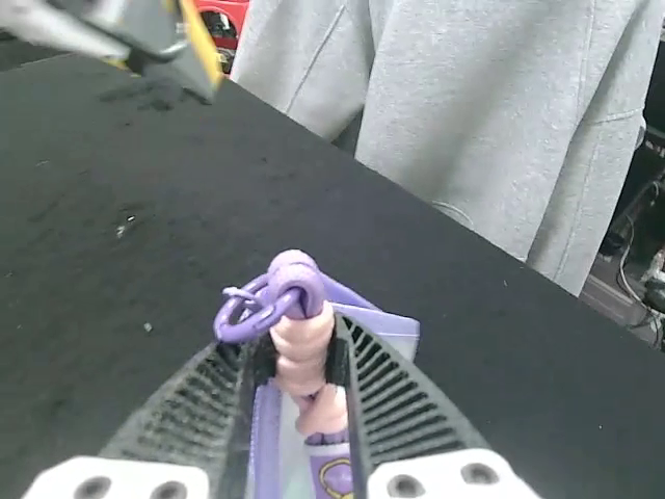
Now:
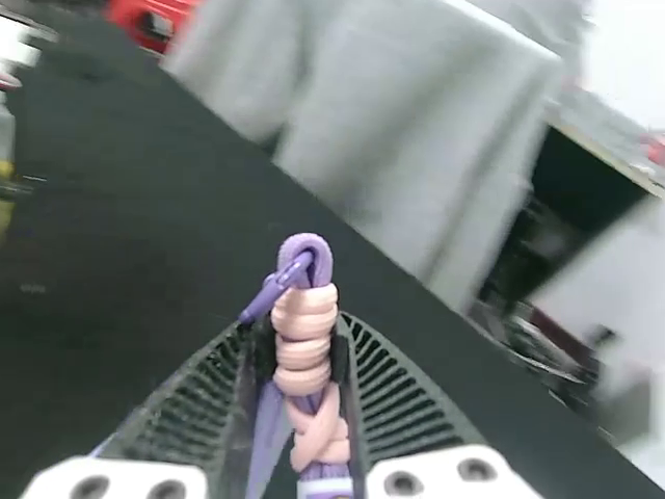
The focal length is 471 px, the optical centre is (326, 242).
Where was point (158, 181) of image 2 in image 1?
[236, 207]
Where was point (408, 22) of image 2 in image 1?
out of view
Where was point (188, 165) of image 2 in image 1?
[262, 184]
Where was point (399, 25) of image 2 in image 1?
out of view
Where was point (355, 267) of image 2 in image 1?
[446, 266]
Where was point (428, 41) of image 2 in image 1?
out of view
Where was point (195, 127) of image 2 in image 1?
[265, 141]
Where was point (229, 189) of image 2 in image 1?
[304, 202]
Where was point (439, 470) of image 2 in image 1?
on the gripper
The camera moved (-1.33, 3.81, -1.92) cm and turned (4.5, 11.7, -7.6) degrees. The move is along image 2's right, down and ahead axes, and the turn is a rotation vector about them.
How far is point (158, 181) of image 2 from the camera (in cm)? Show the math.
Match in image 1: (236, 207)
Lens distortion: small
Corrected for the turn = (236, 207) rotated by (-4.5, -11.7, 7.6) degrees = (135, 224)
Shift in y = 224 - 181 = 43 px
Pixels from centre = 224 - 242 = -18 px
Depth = (focal length * move down - pixels from centre * move ahead) / shift = (471 * 3.81 - (-18) * (-1.92)) / 43 = (1794.51 - 34.56) / 43 = 1759.95 / 43 = 40.9 cm
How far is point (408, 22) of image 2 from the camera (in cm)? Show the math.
Match in image 1: out of view, so can't triangulate
Estimated depth ≈ 53.8 cm
